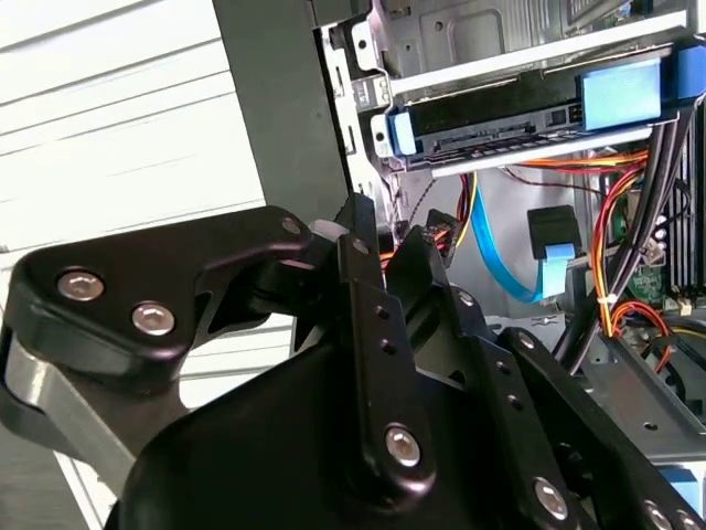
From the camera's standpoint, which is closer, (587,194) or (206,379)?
(587,194)

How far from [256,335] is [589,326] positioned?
0.281 metres

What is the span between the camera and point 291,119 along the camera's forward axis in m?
0.170

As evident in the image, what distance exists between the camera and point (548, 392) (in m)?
0.101

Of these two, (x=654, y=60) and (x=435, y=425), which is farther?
(x=654, y=60)

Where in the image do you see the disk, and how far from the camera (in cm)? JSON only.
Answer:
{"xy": [502, 116], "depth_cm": 17.5}

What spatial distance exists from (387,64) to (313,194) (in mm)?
90

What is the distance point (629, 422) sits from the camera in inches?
8.96

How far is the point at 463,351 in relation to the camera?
0.098 metres

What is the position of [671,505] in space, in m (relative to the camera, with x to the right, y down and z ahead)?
(0.058, 0.044, 0.079)

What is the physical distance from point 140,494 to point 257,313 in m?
0.056

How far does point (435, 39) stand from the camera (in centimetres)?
30.5

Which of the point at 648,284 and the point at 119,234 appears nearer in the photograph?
the point at 119,234

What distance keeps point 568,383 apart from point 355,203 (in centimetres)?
8.0

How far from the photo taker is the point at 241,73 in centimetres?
16.7

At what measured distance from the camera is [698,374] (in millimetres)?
334

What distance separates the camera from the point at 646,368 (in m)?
0.259

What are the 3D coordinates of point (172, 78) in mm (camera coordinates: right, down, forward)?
(-145, -149, 351)
